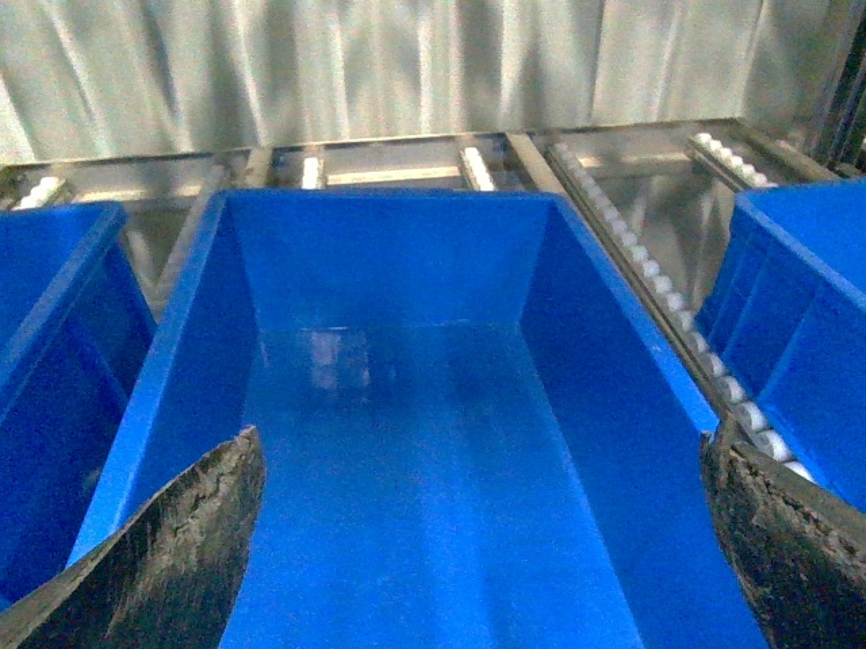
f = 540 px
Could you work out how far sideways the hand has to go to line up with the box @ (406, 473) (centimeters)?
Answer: left by 3.3 cm
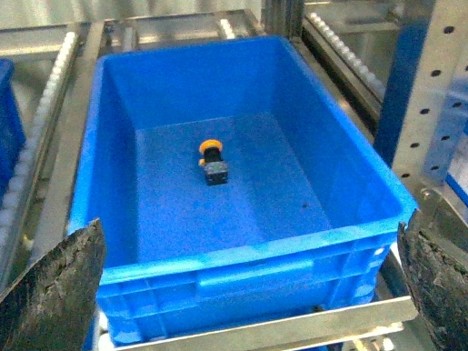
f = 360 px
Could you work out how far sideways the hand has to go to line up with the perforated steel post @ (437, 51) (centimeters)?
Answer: right by 21.4 cm
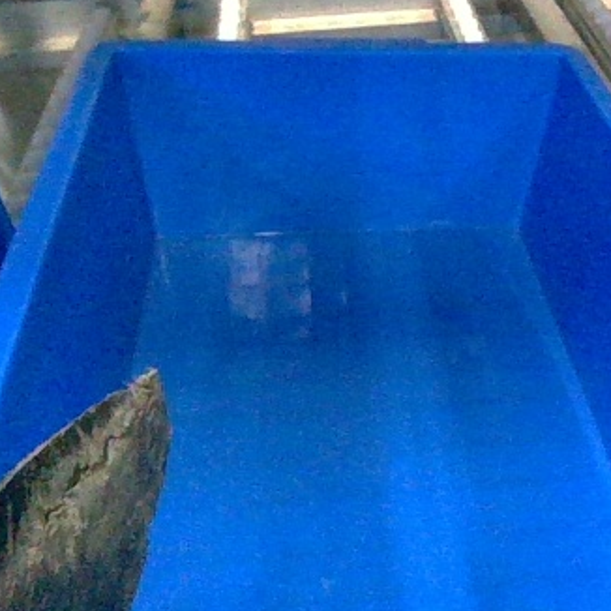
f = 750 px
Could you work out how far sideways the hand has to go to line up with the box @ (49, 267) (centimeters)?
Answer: left by 18.9 cm
